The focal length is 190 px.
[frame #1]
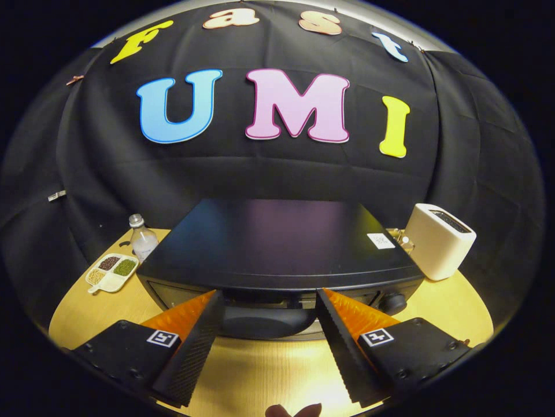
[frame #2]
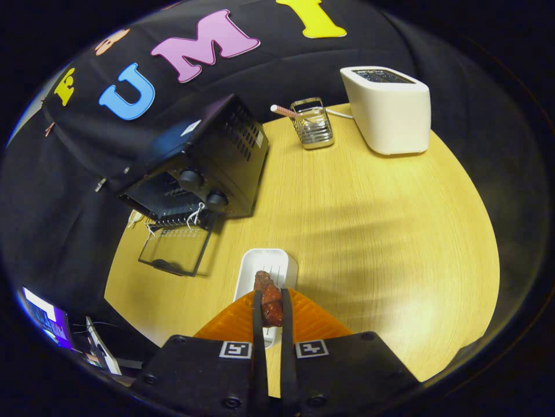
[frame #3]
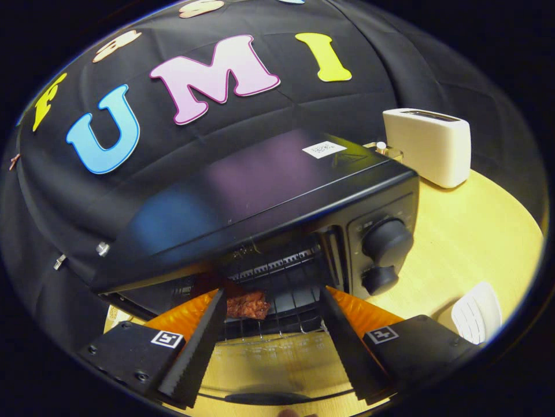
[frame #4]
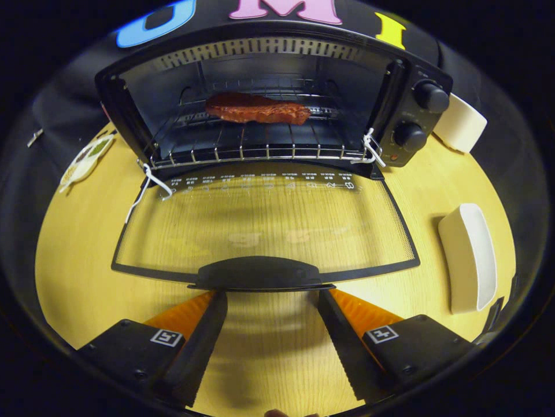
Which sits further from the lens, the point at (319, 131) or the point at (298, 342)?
point at (319, 131)
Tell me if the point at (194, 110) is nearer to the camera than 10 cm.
No.
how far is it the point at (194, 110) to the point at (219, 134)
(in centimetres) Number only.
6
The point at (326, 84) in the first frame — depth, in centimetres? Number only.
50
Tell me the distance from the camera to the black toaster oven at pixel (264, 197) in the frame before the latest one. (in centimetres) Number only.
12
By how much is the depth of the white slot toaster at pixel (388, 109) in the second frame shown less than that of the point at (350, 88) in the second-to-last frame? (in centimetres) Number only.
31
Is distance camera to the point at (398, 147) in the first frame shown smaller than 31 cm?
No.
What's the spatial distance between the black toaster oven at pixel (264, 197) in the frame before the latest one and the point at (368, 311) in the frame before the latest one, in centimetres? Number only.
11
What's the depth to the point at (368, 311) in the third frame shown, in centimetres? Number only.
9
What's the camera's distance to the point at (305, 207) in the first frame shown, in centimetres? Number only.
31
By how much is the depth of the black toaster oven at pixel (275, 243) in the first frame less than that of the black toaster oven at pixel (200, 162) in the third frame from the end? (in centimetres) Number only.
3
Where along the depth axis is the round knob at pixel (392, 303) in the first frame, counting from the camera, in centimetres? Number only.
16
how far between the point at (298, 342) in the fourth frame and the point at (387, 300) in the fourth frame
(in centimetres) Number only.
9
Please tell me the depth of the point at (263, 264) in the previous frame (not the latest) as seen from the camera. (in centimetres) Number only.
27
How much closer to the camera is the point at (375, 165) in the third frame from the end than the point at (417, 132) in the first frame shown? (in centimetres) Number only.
29
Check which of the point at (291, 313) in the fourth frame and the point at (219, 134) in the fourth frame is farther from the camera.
point at (219, 134) in the fourth frame
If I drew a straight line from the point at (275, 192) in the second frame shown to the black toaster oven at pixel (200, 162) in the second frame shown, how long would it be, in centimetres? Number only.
17
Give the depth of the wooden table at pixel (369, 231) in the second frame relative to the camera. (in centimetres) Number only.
25
